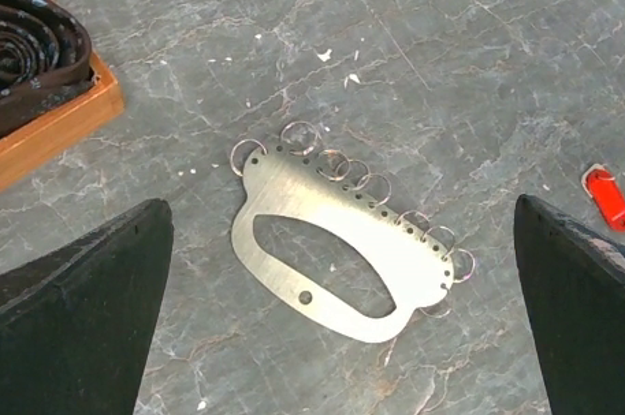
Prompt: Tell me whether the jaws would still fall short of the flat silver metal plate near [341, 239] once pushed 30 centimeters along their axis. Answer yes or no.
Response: No.

